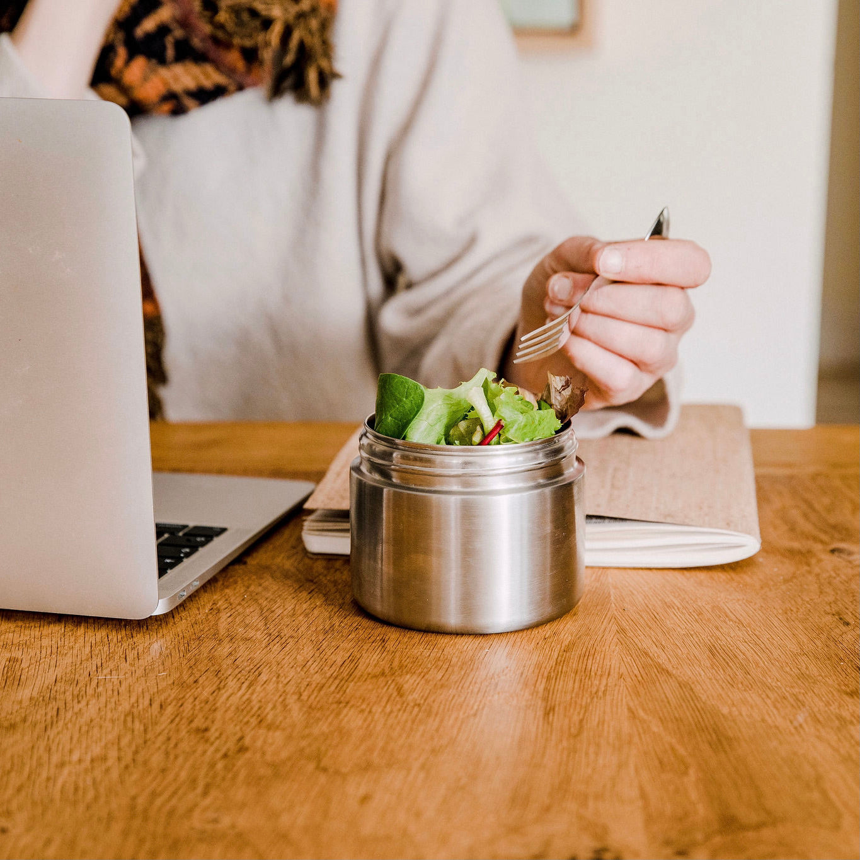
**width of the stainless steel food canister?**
Around 9.7 centimeters, I'd say.

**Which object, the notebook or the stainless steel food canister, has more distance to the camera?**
I think the notebook.

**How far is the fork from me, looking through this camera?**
It's roughly 63.3 centimeters from the lens.

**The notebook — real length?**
It measures roughly 22.4 centimeters.

